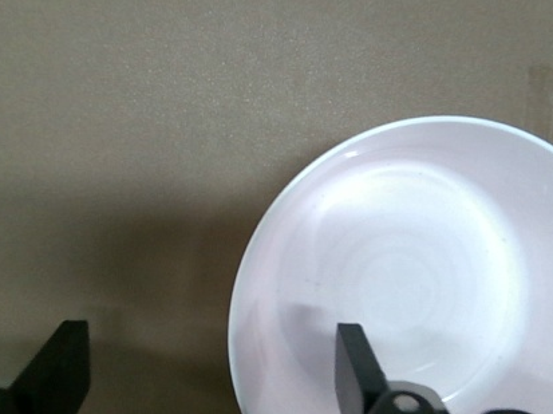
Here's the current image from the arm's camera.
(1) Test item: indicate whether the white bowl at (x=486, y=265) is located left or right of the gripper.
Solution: right
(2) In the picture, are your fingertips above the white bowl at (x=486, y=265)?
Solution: no
